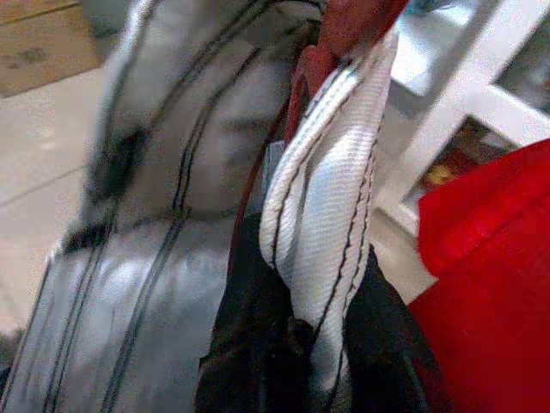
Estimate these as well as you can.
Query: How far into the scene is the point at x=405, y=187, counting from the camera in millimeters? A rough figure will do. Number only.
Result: 847
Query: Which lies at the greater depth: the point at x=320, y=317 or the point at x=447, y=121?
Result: point at x=447, y=121
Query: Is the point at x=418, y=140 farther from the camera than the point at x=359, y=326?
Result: yes
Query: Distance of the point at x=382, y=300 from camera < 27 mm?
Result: no
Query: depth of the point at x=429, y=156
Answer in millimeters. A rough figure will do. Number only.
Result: 758
